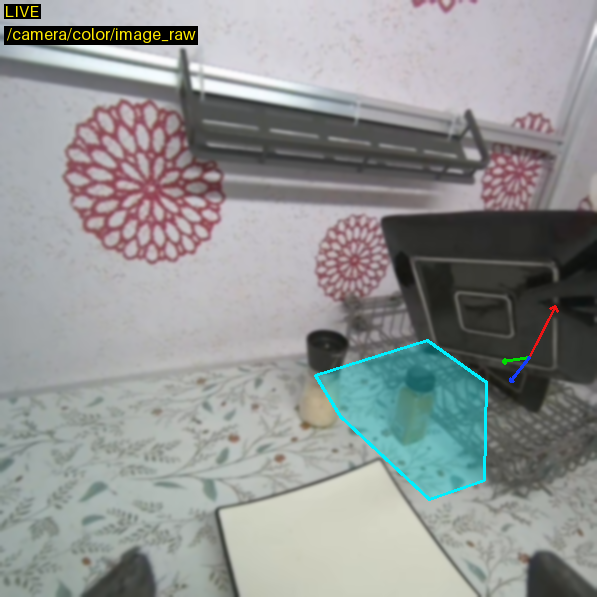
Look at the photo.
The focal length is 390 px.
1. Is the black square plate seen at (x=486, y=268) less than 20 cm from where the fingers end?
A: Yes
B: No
B
